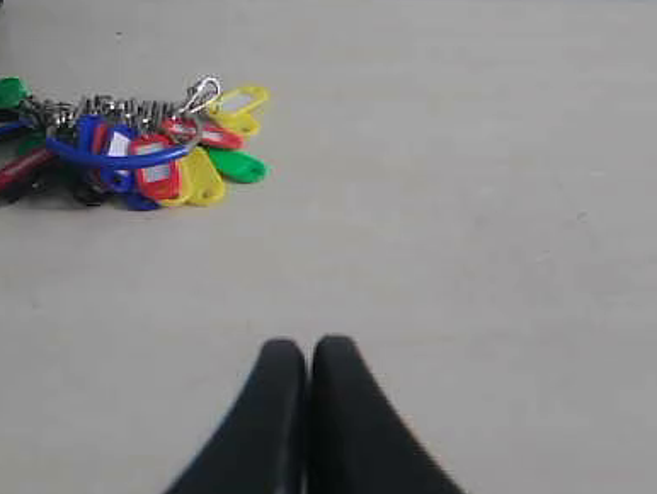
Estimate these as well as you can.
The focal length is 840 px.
Which object lies further away from the lens, point column 278, row 404 or point column 351, row 290?
point column 351, row 290
As seen in the photo, which lies farther from the camera: point column 279, row 377 or point column 45, row 298?
point column 45, row 298
What distance separates point column 623, row 452 from the camera? Round it.
about 0.33m
What's nearer the camera in this picture, point column 502, row 46 or point column 642, row 130?
point column 642, row 130
Straight-line distance, point column 642, row 130 to point column 351, row 290? Round it.
about 0.24m
What distance is there between point column 45, row 298 and point column 502, row 46? Round it.
about 0.37m
